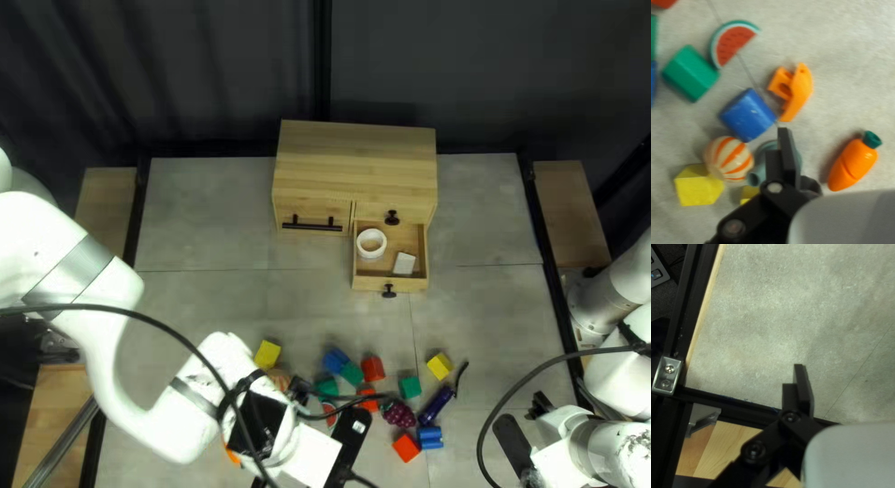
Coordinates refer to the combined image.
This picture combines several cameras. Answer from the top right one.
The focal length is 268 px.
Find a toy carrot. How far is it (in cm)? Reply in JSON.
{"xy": [852, 164], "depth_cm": 28.5}
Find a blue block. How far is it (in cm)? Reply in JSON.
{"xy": [748, 115], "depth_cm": 25.9}
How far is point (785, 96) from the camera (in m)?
0.261
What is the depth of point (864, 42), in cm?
25.7
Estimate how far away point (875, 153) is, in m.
0.284
